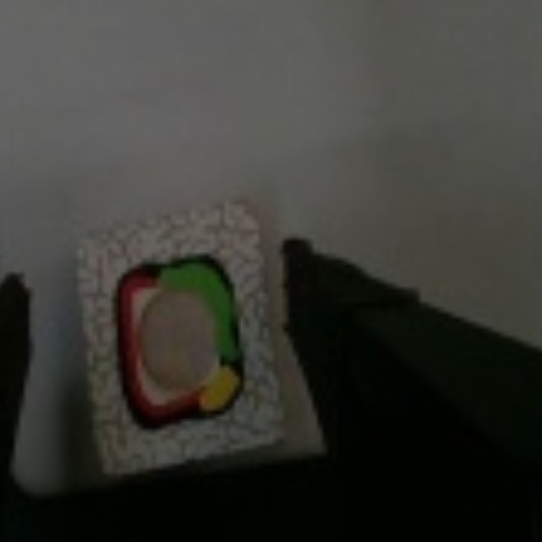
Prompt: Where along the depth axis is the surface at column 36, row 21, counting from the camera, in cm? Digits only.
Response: 17.1

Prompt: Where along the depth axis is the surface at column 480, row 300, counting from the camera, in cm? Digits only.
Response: 18.3

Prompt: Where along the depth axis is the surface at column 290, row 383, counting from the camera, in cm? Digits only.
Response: 17.4

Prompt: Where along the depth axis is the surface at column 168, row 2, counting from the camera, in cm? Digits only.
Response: 17.4

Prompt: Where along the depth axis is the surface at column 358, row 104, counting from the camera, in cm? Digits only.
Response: 17.9

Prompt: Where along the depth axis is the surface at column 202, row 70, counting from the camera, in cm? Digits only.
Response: 17.5

